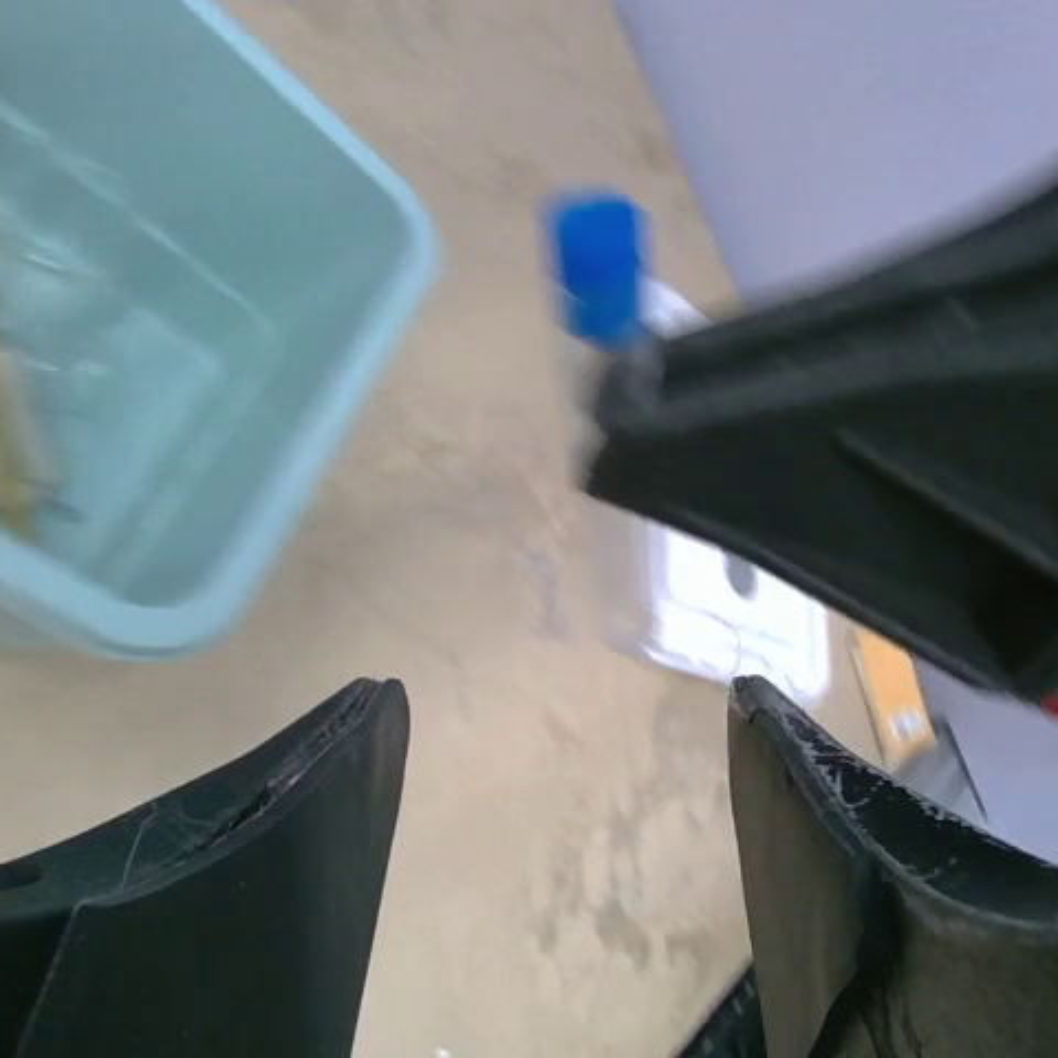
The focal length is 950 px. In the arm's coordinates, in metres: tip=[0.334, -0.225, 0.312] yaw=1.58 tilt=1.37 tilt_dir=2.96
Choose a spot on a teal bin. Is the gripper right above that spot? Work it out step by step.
Teal bin: pixel (206, 236)
Where the gripper would land: (35, 870)
Gap right in the picture ≈ -0.013 m (measured parallel to the ground, though from here the point appears right of the landing spot)
Gap up in the picture ≈ 0.248 m
Picture right, in the arm's axes = (cos(yaw), sin(yaw)) = (cos(1.58), sin(1.58)) = (-0.009, 1.000)
Picture up, in the arm's axes = (-sin(yaw), cos(yaw)) = (-1.000, -0.009)
Move = gap right · picture right + gap up · picture up = -0.013 · (-0.009, 1.000) + 0.248 · (-1.000, -0.009) = (-0.248, -0.015) m
New position = tip + move = (0.334, -0.225) + (-0.248, -0.015) = (0.086, -0.240) m
Length of the move = √((-0.248)² + (-0.015)²) = 0.248 m
Lined up (within 0.02 m)? 0.248 ≥ 0.02, so no
